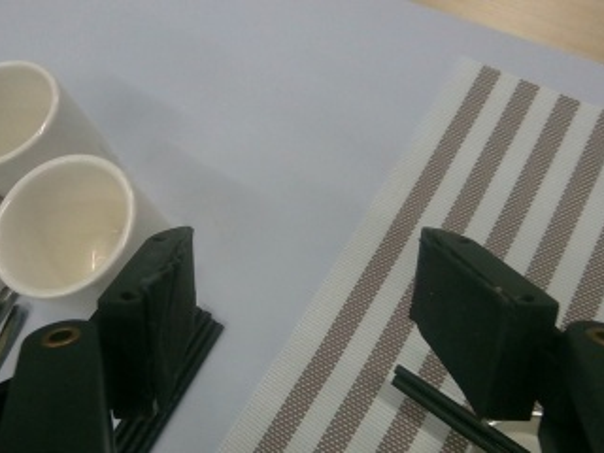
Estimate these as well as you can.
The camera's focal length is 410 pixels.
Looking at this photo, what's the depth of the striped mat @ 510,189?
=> approx. 23.0cm
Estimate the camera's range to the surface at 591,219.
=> approx. 22.1cm
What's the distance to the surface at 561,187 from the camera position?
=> approx. 22.9cm
